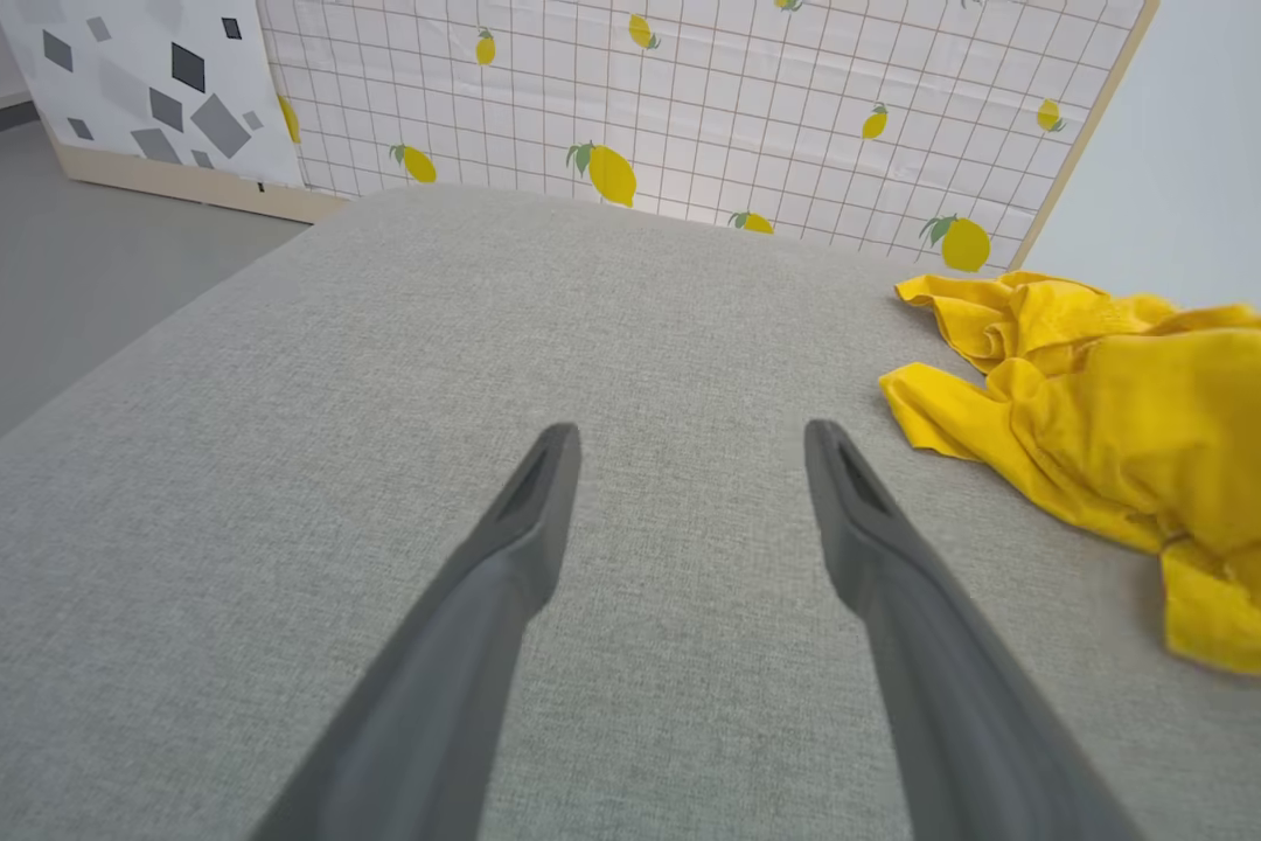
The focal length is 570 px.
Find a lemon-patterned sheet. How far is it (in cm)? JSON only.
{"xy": [850, 124], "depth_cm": 81.5}
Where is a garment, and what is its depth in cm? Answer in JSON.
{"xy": [1203, 430], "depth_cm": 19.7}
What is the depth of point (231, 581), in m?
0.181
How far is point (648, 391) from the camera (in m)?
0.266
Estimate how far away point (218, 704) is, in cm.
15.6
